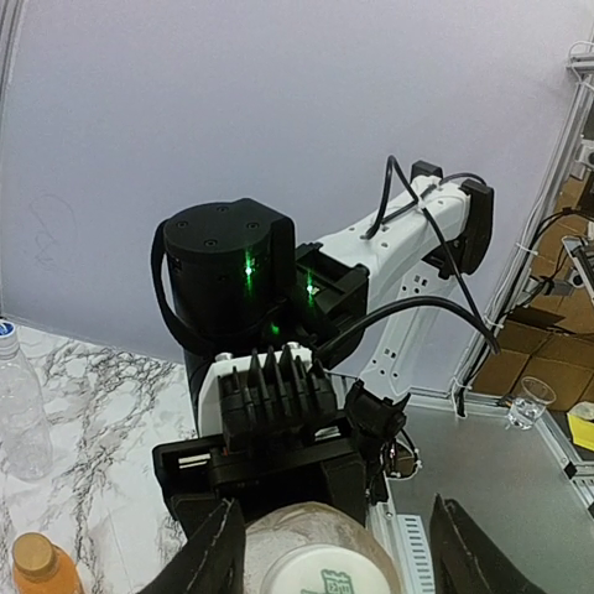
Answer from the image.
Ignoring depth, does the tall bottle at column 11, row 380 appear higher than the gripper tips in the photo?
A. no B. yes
B
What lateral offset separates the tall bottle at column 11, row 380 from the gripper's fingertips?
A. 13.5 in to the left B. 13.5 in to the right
A
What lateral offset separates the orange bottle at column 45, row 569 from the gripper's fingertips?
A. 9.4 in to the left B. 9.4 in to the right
A
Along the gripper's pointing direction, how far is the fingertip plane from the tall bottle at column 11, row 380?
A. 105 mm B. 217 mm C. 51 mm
B
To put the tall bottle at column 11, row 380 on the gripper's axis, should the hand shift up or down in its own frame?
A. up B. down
B
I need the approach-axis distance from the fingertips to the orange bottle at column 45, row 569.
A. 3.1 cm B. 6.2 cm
B
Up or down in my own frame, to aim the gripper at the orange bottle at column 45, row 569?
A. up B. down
B
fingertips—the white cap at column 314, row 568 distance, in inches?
0.6 in
